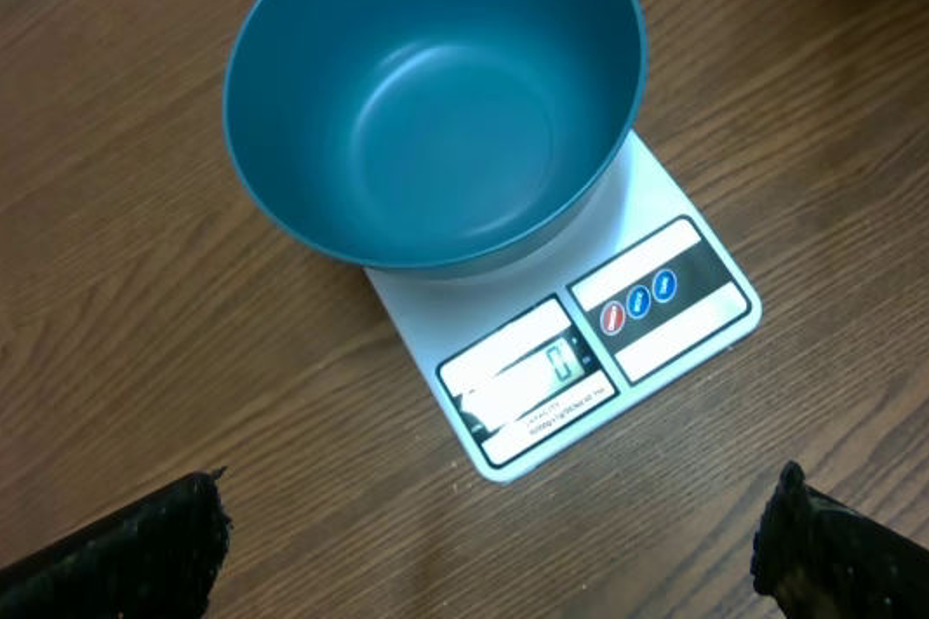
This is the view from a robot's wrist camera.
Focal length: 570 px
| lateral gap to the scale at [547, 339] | right by 22 millimetres |
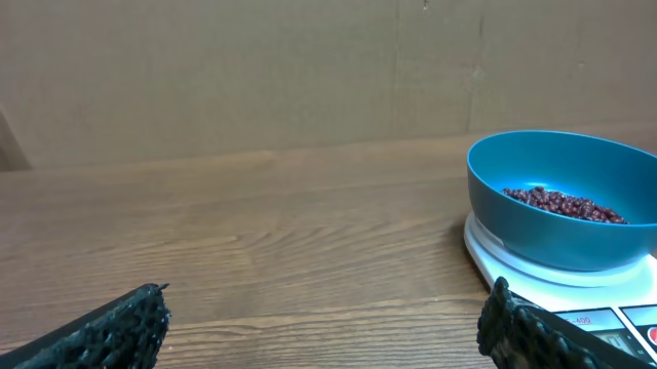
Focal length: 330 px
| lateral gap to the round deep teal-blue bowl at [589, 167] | right by 267 millimetres |
